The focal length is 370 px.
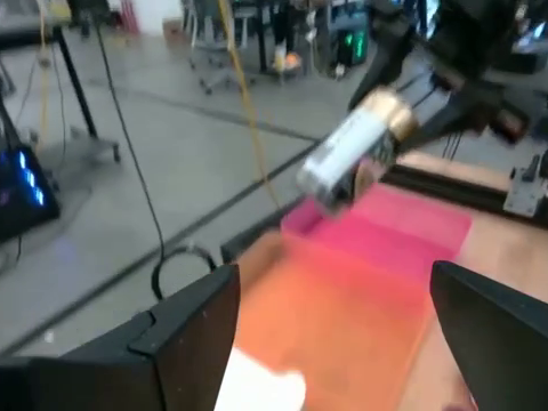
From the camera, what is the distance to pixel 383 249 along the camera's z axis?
23.90 inches

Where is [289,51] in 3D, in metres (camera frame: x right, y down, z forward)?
(0.195, -1.854, 4.473)

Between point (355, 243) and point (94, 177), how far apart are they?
253.4 cm

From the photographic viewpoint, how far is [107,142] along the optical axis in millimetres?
2955

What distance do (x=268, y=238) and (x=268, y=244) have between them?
0.034ft

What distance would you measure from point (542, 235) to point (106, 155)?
9.874 ft

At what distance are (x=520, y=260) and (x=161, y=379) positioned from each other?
650 mm

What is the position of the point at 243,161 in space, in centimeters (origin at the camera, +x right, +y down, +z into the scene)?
(-21.8, -32.6, 277.8)

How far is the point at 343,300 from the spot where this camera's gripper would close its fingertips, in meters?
0.437

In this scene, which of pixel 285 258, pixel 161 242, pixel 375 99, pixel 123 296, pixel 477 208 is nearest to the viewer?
pixel 375 99

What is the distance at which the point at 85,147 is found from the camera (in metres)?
2.885

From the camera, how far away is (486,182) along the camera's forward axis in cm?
73.9

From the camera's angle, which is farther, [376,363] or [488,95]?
[376,363]

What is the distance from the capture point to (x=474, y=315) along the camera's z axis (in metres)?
0.080

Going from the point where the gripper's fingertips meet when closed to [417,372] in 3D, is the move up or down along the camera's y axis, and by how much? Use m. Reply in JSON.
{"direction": "down", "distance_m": 0.178}

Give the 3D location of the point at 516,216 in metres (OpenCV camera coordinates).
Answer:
(0.443, 0.020, 0.641)

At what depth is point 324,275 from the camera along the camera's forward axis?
544 mm

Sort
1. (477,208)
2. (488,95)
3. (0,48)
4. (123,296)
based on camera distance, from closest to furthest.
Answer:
(488,95)
(477,208)
(123,296)
(0,48)

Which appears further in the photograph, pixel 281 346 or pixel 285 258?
pixel 285 258

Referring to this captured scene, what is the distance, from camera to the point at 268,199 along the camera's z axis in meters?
2.338

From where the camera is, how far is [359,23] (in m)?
4.728

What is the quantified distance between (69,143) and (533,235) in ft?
10.424

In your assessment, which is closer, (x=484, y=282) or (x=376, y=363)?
(x=484, y=282)

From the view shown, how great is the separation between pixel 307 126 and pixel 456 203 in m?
2.668

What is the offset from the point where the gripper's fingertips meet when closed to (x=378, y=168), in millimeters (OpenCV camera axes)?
(73, -52, 206)

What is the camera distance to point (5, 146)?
2.014 metres

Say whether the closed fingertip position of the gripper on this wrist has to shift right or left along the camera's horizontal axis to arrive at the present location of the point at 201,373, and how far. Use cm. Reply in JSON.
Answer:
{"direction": "left", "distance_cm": 3.3}
